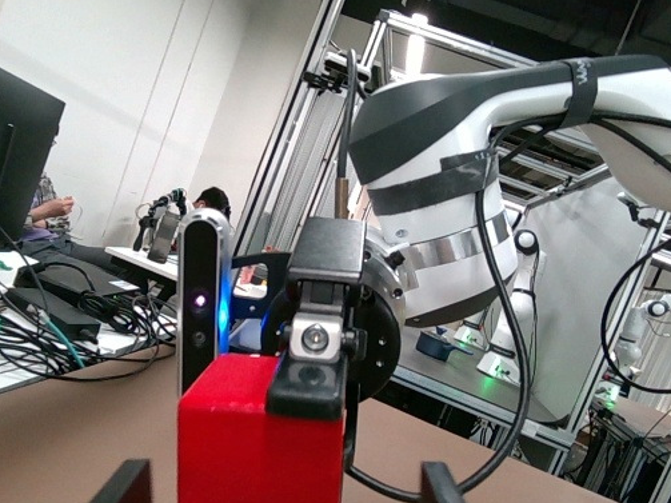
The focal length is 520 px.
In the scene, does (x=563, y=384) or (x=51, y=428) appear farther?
(x=563, y=384)

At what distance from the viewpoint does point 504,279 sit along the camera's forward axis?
1.450 ft

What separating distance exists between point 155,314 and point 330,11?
89.1cm

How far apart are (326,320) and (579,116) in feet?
1.18

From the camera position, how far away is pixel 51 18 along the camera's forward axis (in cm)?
310.3

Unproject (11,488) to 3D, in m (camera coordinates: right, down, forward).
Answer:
(-0.325, 0.237, 0.490)

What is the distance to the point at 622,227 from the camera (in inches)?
90.64

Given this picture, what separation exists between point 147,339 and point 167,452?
19.71 inches

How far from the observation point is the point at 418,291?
43.2 centimetres

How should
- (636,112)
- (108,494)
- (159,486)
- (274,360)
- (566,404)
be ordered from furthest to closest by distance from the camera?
1. (566,404)
2. (159,486)
3. (636,112)
4. (274,360)
5. (108,494)

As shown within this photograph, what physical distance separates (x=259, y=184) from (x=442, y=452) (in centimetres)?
80.5

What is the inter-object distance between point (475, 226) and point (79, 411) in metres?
0.59

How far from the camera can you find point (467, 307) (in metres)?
0.43

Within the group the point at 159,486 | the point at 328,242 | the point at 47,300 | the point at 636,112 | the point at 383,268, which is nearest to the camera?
the point at 328,242

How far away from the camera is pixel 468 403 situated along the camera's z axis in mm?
1890

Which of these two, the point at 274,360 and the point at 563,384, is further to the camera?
the point at 563,384

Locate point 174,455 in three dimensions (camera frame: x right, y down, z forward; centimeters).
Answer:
(-21.7, 27.4, 67.1)

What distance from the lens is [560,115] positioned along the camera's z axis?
45.2 cm

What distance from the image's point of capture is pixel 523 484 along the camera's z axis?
1093mm

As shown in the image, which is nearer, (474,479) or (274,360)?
(274,360)

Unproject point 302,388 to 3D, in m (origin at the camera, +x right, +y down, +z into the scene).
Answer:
(-0.011, 0.045, 0.167)

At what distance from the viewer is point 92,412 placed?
70.5 cm

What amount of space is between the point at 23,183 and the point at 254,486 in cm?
110.4
